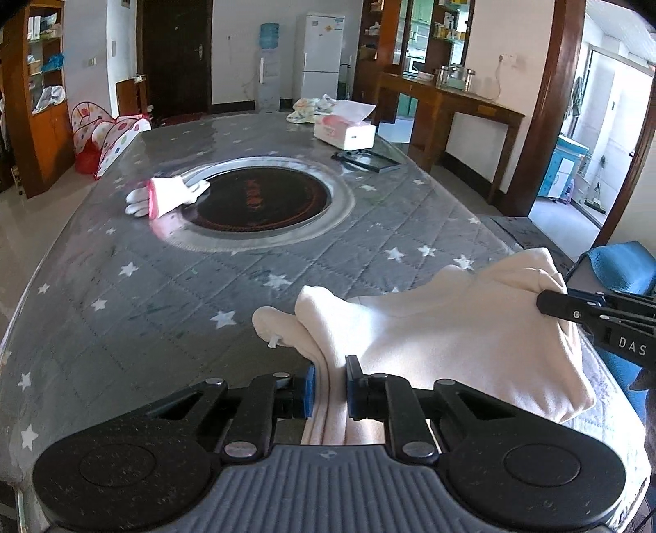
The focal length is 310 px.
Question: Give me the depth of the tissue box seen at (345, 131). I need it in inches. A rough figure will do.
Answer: 23 in

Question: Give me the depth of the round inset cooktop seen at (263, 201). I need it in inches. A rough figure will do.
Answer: 17 in

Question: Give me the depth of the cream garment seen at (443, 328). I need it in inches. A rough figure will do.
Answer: 8 in

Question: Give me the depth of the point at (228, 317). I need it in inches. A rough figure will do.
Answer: 11 in

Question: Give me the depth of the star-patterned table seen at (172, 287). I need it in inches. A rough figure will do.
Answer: 11 in

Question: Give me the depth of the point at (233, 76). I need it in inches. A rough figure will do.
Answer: 129 in

